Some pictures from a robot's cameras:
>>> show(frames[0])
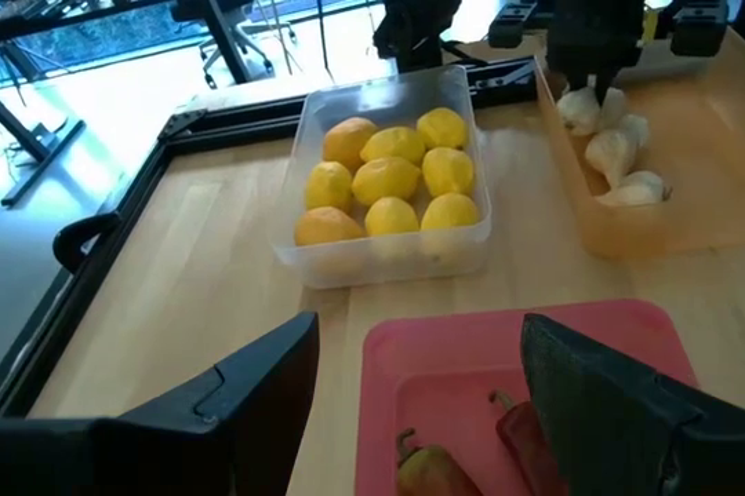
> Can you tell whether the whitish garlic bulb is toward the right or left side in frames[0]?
right
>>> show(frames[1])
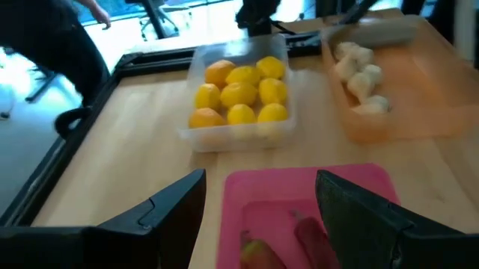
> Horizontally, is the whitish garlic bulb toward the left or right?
right
